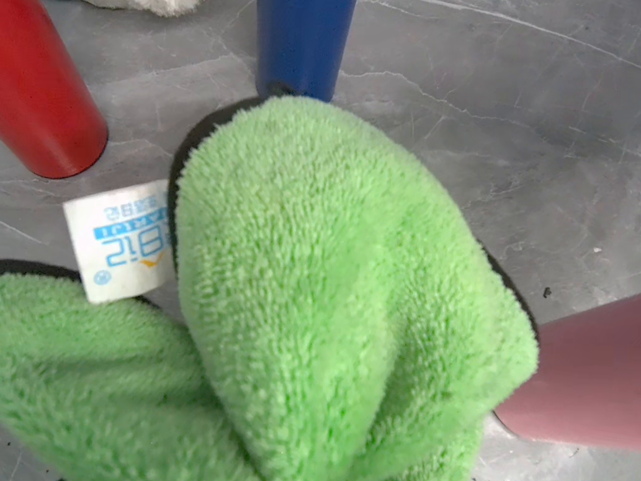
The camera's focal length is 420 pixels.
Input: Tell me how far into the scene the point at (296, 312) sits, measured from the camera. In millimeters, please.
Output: 76 millimeters
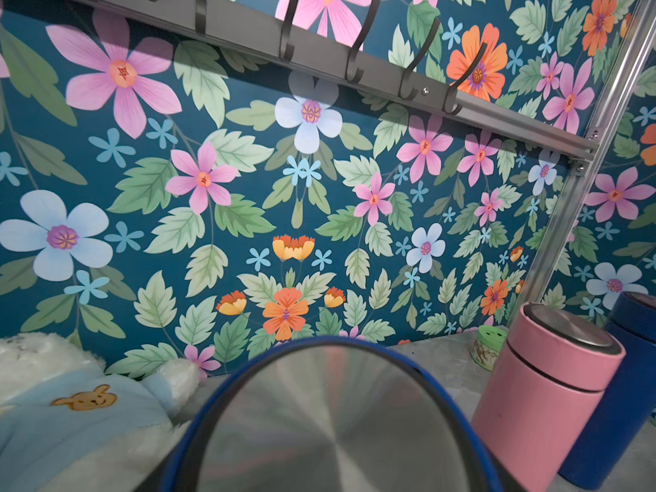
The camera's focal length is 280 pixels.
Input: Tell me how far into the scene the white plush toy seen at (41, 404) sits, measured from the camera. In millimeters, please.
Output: 213 millimeters
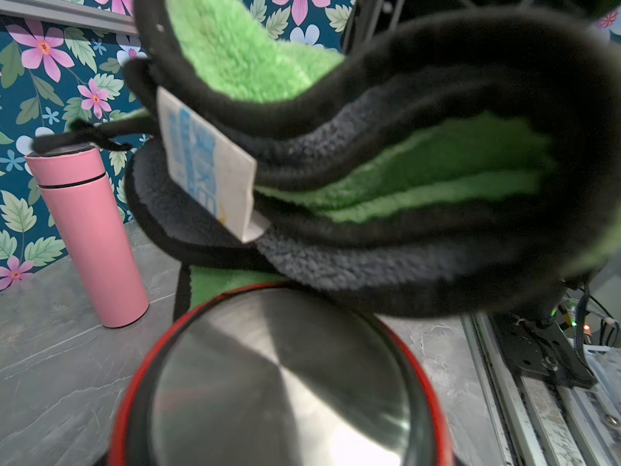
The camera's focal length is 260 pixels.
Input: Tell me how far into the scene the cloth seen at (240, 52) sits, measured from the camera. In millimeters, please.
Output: 69 millimeters
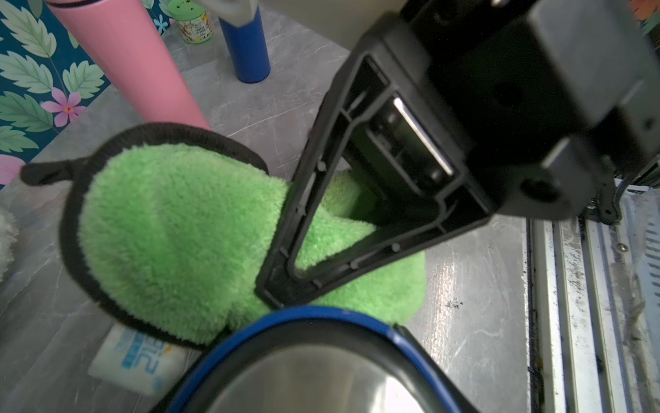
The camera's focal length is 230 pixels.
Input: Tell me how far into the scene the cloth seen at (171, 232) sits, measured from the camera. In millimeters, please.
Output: 72 millimeters
